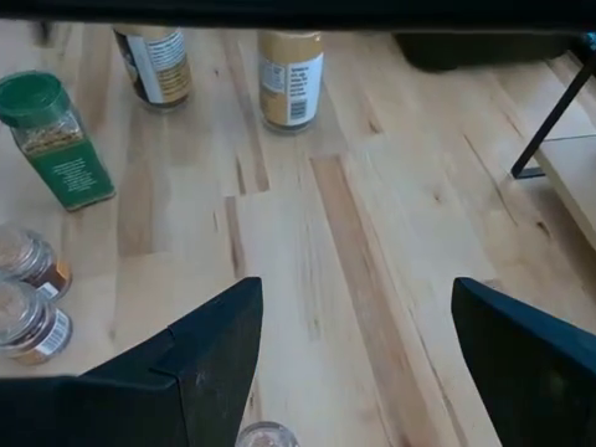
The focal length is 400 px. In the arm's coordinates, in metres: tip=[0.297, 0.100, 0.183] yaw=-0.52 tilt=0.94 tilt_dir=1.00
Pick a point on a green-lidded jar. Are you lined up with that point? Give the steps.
Green-lidded jar: at (31, 104)
Going straight down, the gripper lands at: (314, 410)
Gap right in the image ≈ -0.196 m
Gap up in the image ≈ 0.165 m
Image right, in the arm's axes = (cos(yaw), sin(yaw)) = (cos(-0.52), sin(-0.52)) = (0.868, -0.497)
Image up, in the arm's axes = (-sin(yaw), cos(yaw)) = (0.497, 0.868)
Move = gap right × image right + gap up × image up = -0.196 × (0.868, -0.497) + 0.165 × (0.497, 0.868) = (-0.088, 0.241) m
New position = tip + move = (0.297, 0.100) + (-0.088, 0.241) = (0.209, 0.341) m
Length of the move = √((-0.088)² + 0.241²) = 0.257 m
Lined up (within 0.02 m)? 0.257 ≥ 0.02, so no
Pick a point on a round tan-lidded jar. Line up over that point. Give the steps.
Round tan-lidded jar: at (291, 50)
Going straight down, the gripper lands at: (314, 410)
Gap right in the image ≈ -0.028 m
Gap up in the image ≈ 0.257 m
Image right, in the arm's axes = (cos(yaw), sin(yaw)) = (cos(-0.52), sin(-0.52)) = (0.868, -0.497)
Image up, in the arm's axes = (-sin(yaw), cos(yaw)) = (0.497, 0.868)
Move = gap right × image right + gap up × image up = -0.028 × (0.868, -0.497) + 0.257 × (0.497, 0.868) = (0.103, 0.237) m
New position = tip + move = (0.297, 0.100) + (0.103, 0.237) = (0.400, 0.337) m
Length of the move = √(0.103² + 0.237²) = 0.258 m
Lined up before moving (within 0.02 m)? 0.258 ≥ 0.02, so no
